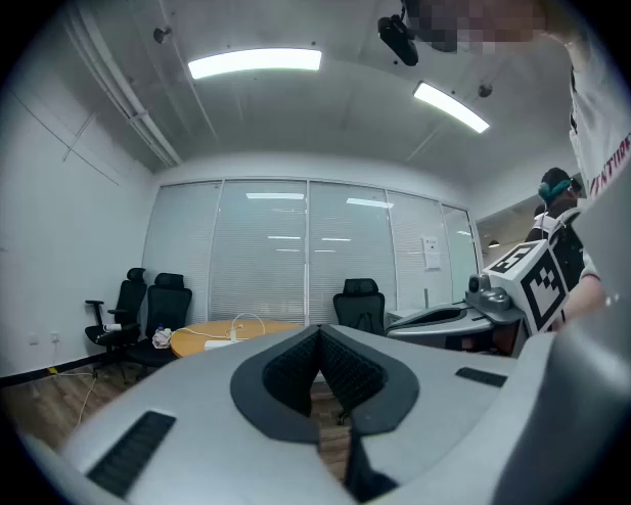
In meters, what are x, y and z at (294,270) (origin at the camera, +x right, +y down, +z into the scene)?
(-0.223, 0.186, 1.582)

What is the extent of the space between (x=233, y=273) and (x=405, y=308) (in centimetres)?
200.1

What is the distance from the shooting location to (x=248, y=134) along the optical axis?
1.810m

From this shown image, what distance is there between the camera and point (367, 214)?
1.803 metres

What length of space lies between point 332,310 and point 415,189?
6.922 ft

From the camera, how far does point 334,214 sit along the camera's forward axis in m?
1.748

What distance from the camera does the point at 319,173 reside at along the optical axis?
5.978 feet

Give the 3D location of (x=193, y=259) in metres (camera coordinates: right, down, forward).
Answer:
(-1.360, 0.077, 1.474)

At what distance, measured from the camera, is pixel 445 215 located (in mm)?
2009

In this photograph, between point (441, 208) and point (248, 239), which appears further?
point (441, 208)

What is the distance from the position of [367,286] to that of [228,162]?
2260 millimetres

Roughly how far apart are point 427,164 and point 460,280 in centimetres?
206.1

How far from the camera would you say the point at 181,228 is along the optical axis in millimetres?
1505

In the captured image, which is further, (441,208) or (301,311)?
(441,208)

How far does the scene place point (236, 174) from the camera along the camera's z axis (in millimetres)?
1692

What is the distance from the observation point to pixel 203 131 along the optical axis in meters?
1.758
